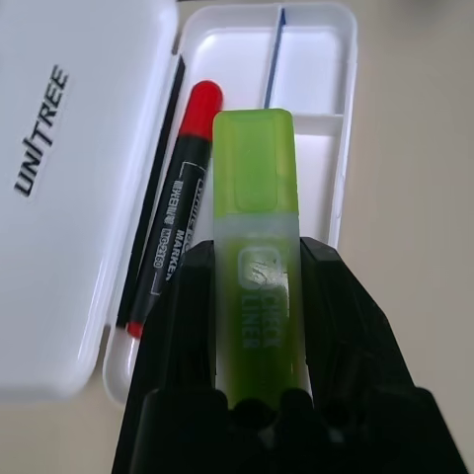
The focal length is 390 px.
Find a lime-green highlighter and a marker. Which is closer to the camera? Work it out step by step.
Lime-green highlighter: pixel (258, 257), depth ≈ 10.2 cm
Marker: pixel (172, 229), depth ≈ 16.9 cm
Depths: 10.2 < 16.9
Closer: lime-green highlighter
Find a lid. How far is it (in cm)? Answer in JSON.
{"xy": [36, 108], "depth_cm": 14.8}
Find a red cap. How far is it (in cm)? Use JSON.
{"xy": [202, 108], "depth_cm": 18.6}
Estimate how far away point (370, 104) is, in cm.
18.6
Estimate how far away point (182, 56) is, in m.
0.201
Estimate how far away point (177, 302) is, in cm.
8.7
